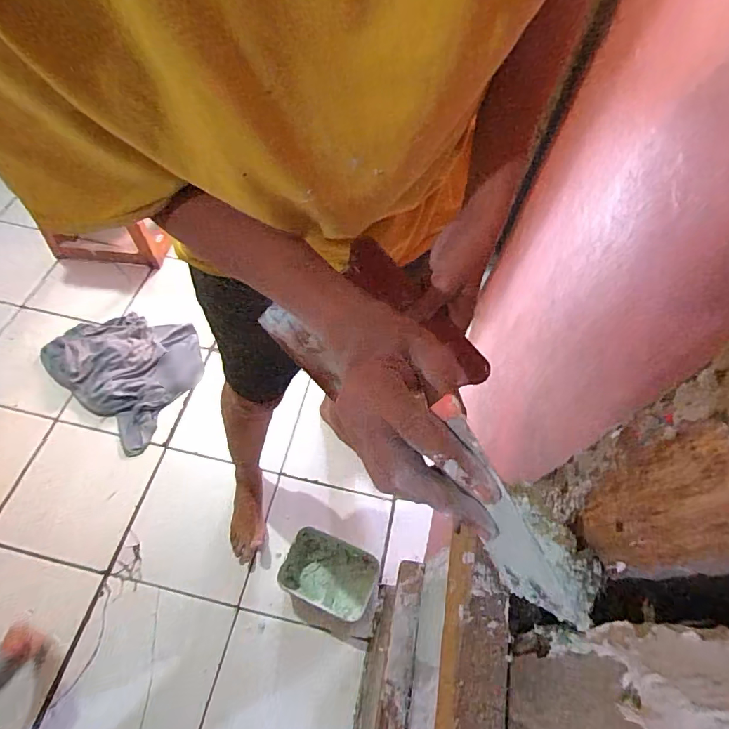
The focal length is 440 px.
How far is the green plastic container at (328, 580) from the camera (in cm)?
96.4
